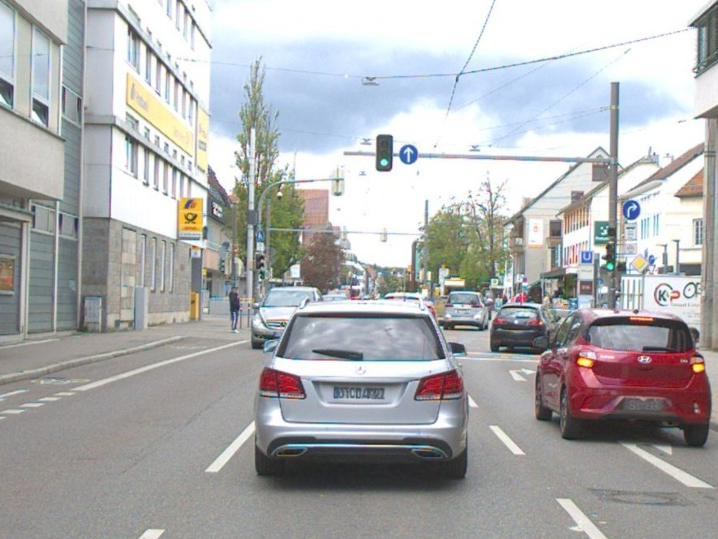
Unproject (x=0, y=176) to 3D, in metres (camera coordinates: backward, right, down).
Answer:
(-29.82, -8.01, -1.98)

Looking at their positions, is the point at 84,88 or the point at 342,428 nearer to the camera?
the point at 342,428

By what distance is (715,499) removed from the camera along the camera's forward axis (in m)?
10.6

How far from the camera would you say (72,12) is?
36.3 meters

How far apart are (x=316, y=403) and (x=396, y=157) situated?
96.7 ft

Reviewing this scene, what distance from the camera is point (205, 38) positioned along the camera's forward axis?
6444cm

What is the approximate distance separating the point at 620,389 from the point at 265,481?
499cm

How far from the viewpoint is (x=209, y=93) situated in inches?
2624

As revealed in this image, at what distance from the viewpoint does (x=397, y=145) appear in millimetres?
39829

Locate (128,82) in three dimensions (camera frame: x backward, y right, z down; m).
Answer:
(-44.93, -7.79, -6.01)

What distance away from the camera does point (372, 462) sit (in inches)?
406

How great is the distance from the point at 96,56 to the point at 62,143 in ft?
26.1

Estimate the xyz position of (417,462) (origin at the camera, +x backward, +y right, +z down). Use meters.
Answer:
(-10.24, 0.46, 1.43)

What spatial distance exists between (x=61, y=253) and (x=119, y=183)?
485 centimetres

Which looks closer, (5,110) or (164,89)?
(5,110)

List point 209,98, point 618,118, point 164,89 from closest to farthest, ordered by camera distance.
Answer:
1. point 618,118
2. point 164,89
3. point 209,98

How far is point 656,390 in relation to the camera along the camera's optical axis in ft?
47.4

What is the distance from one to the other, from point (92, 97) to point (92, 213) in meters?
3.53

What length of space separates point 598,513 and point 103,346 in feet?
88.5

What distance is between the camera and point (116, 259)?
4356 cm

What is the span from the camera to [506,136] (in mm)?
39911

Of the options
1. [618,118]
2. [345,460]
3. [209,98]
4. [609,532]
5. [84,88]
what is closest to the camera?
[609,532]

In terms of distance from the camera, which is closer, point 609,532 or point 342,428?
point 609,532
